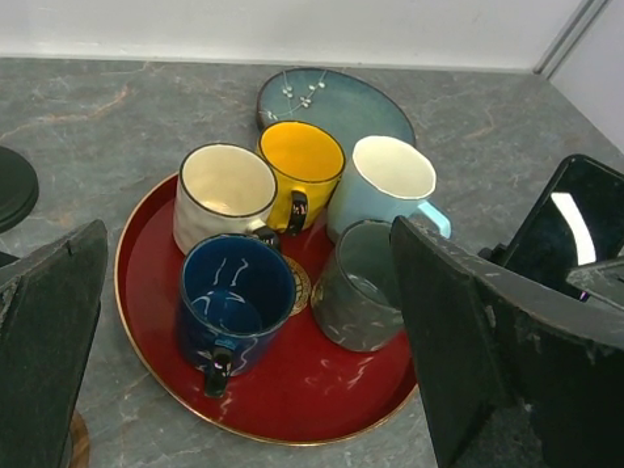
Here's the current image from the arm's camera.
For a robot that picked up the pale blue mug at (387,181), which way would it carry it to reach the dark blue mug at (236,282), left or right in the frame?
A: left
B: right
A
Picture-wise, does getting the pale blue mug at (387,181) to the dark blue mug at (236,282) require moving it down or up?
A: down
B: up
A
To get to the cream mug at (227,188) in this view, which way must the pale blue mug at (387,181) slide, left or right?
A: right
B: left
B
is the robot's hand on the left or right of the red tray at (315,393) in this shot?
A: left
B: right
A
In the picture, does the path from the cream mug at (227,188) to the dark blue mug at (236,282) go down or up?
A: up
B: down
B
